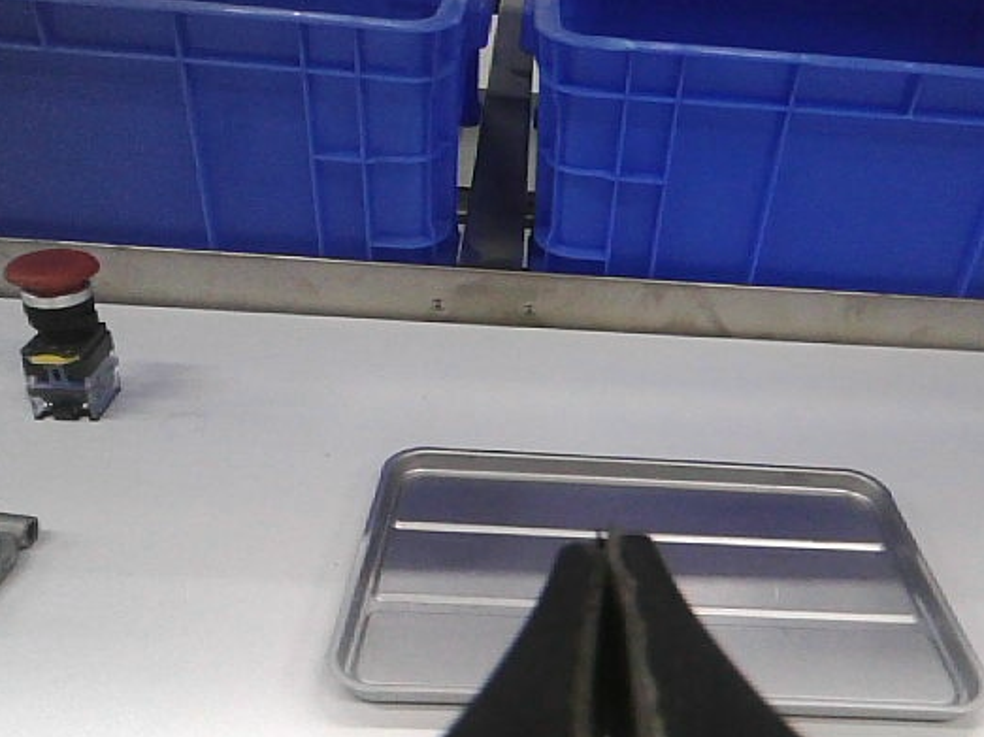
Fingertips to the tray @ (798, 564): how far? Tell me briefly.
Answer: Looks like 12.1 inches.
